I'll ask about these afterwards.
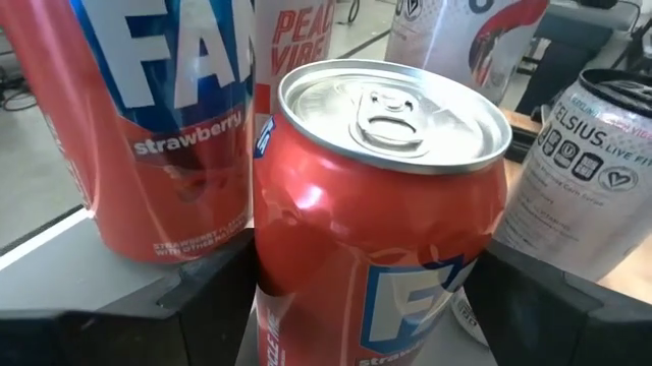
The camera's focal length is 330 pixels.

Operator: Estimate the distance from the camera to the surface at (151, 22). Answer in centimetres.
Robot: 7.4 centimetres.
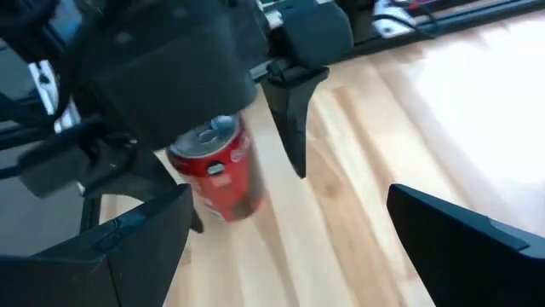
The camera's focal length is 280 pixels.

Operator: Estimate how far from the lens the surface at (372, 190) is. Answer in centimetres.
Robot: 28.5 centimetres.
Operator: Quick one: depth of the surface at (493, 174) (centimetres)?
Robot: 28.0 centimetres.
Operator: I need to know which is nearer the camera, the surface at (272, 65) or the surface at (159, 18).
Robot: The surface at (159, 18).
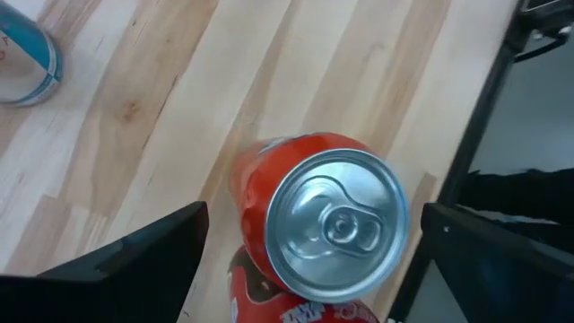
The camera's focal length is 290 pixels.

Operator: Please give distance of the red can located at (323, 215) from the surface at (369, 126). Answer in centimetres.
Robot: 15.5 centimetres.
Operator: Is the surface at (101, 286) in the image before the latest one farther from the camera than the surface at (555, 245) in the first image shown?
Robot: No.
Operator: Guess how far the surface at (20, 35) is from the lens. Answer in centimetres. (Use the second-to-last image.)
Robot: 26.4 centimetres.
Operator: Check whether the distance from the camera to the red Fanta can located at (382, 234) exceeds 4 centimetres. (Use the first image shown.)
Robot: Yes.
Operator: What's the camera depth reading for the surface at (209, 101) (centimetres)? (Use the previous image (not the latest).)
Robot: 10.0 centimetres.
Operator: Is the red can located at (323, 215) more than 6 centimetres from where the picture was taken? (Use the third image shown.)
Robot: Yes.
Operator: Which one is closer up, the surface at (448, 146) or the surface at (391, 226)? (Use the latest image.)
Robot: The surface at (391, 226).
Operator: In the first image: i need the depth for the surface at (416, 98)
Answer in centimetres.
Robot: 8.0 centimetres.
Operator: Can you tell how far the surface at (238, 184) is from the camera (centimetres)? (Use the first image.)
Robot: 12.5 centimetres.
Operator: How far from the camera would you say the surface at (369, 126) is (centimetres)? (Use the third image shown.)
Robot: 23.4 centimetres.
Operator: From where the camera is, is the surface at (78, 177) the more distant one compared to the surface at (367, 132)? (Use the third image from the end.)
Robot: Yes.
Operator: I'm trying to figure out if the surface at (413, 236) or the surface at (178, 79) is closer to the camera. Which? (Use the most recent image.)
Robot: The surface at (178, 79).
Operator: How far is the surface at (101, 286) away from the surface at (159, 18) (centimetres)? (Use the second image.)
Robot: 7.7 centimetres.
